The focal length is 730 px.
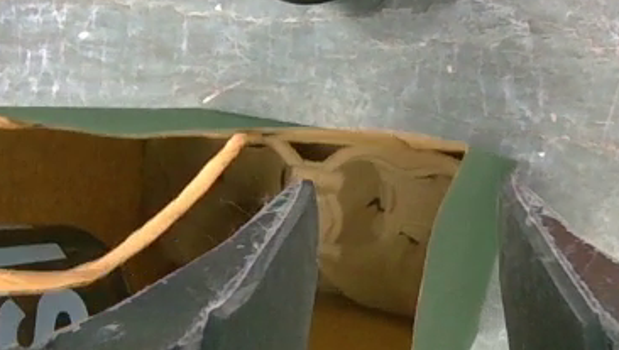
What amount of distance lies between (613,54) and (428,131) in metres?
0.125

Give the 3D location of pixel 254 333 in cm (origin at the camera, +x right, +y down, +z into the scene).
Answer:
(-0.6, 1.7, 8.2)

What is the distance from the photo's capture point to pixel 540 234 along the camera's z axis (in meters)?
0.107

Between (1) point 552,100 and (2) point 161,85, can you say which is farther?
(2) point 161,85

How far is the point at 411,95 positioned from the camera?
470mm

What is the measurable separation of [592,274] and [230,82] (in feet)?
1.424

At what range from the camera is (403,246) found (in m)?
0.440

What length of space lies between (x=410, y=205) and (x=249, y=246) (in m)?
0.336

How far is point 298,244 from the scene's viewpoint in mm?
111

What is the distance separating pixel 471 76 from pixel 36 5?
32.7 centimetres

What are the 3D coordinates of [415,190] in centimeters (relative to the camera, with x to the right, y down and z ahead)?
(6.5, 0.9, 43.8)

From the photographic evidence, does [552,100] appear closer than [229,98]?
Yes

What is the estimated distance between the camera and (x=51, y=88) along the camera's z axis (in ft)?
1.827

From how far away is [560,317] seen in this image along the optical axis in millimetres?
79

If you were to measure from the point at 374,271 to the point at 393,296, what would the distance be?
0.74 inches

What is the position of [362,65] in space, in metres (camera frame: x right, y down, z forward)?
(0.036, -0.073, 0.481)

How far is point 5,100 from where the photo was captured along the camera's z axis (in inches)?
22.43

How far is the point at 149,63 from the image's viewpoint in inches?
20.94

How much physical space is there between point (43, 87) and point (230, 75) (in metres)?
0.147

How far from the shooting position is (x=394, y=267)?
1.447 ft
